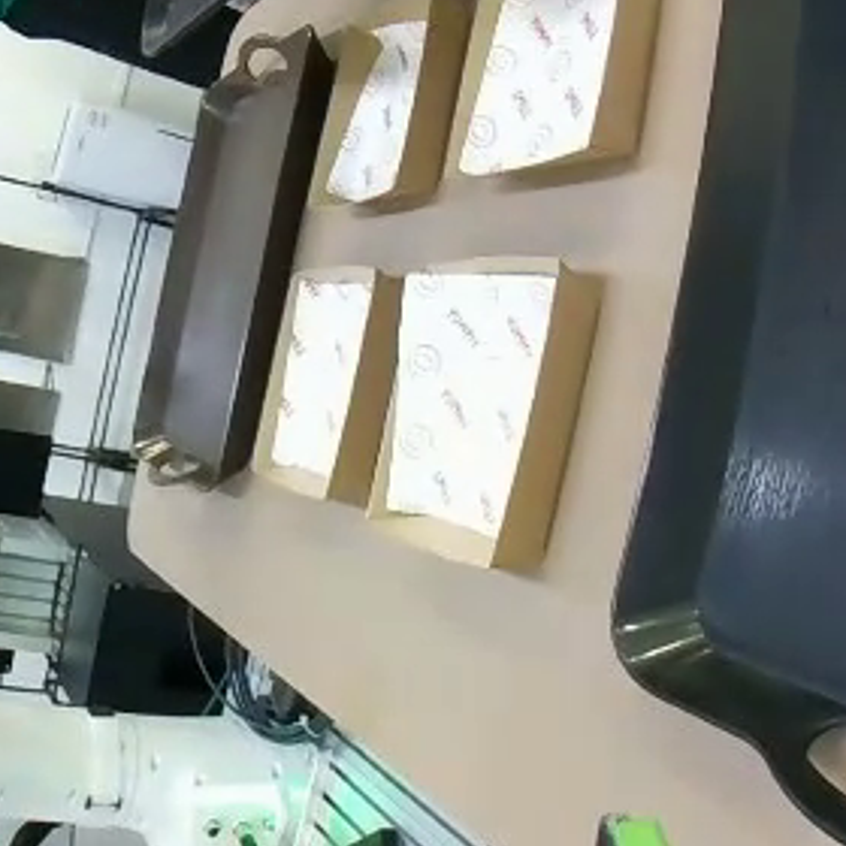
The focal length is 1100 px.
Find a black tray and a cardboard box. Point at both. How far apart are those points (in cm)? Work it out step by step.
Black tray: at (225, 200), depth ≈ 101.7 cm
Cardboard box: at (521, 451), depth ≈ 48.1 cm
Offset across the image ≈ 32.9 cm
Depth offset = 101.7 - 48.1 = 53.6 cm
Distance = √(offset across the image² + depth offset²) = √(32.9² + 53.6²) = 62.9 cm
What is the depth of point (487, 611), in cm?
53.3
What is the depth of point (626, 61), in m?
0.459
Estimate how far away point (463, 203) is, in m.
0.608
